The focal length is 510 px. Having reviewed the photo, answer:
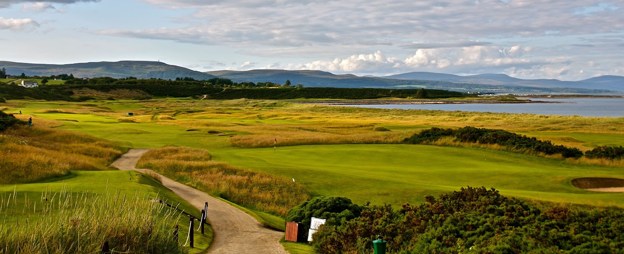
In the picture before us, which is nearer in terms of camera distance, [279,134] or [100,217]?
[100,217]

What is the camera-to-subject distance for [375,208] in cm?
1671

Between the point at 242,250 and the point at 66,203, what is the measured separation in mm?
5491

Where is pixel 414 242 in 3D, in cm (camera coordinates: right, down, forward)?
(242, 273, 1203)

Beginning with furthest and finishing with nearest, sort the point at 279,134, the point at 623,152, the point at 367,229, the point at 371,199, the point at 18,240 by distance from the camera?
1. the point at 279,134
2. the point at 623,152
3. the point at 371,199
4. the point at 367,229
5. the point at 18,240

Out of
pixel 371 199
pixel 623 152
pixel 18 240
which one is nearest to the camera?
pixel 18 240

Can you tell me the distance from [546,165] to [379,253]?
29.2 meters

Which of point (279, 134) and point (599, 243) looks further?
point (279, 134)

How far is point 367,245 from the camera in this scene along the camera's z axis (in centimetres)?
1324

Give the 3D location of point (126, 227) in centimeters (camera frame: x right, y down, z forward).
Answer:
(-352, 191, 967)

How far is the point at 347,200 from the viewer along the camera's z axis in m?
17.7

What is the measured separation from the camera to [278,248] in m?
14.8

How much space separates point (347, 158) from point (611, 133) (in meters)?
37.4

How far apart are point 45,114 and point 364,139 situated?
165 ft

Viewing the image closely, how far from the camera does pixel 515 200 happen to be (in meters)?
14.7

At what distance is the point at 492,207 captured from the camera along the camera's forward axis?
13241mm

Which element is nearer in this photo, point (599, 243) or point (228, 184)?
point (599, 243)

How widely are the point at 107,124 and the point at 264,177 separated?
125ft

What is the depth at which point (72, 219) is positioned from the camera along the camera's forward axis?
9.25 m

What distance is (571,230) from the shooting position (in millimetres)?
10327

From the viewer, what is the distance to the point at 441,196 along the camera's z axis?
15562mm

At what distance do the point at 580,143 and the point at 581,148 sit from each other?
418 centimetres

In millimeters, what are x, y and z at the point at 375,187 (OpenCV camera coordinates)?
(2978, 2857, 24005)
